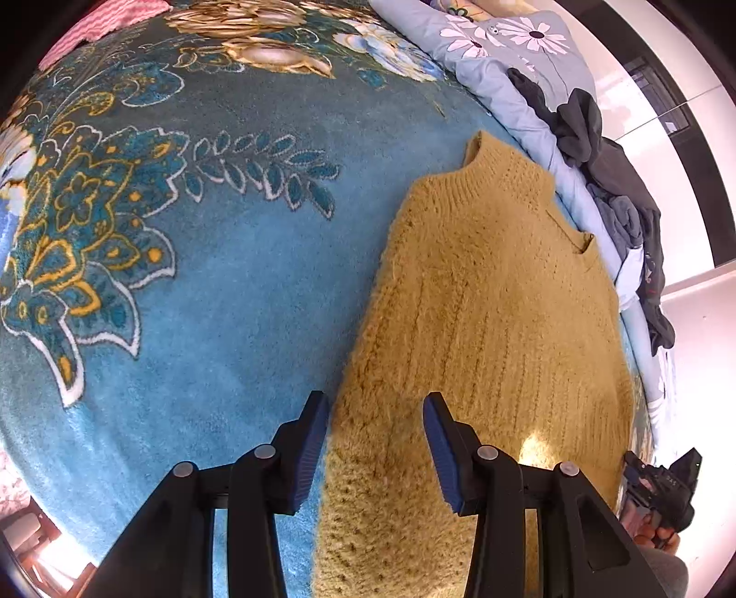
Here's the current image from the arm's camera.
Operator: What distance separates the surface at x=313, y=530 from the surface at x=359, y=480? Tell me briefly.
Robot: Roughly 1.4 in in a straight line.
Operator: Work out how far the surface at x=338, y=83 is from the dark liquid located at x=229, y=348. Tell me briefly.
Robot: No dark liquid in view, so I can't say.
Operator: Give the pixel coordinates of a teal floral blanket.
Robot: x=207, y=299
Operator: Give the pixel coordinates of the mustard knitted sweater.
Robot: x=483, y=322
